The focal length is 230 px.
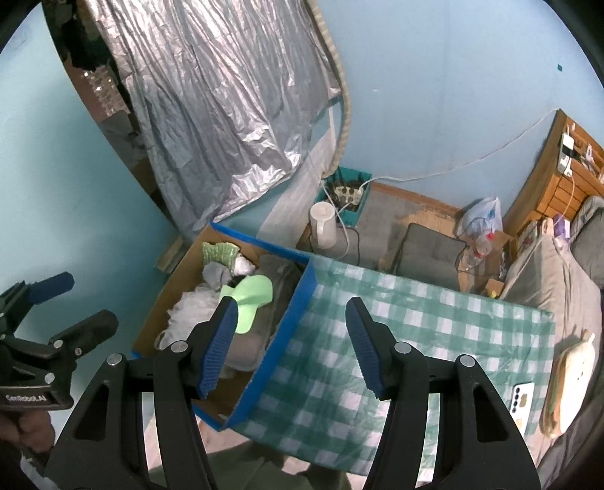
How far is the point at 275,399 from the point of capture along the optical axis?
0.346m

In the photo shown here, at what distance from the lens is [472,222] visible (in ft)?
3.313

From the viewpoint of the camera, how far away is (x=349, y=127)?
3.518 ft

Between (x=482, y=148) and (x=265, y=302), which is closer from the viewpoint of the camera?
(x=265, y=302)

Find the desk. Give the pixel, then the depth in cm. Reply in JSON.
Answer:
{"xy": [434, 339], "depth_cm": 34.8}

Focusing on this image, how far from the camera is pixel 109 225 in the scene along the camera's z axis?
362mm

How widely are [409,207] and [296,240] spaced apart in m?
0.755

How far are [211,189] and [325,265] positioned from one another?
337 mm

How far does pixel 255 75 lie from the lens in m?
0.494

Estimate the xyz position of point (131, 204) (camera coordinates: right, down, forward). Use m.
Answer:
(-0.334, -0.082, 0.399)

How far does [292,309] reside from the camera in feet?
1.129

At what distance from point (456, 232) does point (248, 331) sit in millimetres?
1370

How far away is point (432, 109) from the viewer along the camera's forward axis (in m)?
0.826

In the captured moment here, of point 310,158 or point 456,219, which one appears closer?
point 310,158

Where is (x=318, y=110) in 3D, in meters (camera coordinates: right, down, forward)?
(0.111, -0.571, 0.876)

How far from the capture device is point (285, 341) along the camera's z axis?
0.379 m

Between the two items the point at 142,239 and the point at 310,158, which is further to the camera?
the point at 310,158

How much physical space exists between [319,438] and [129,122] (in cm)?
98.8
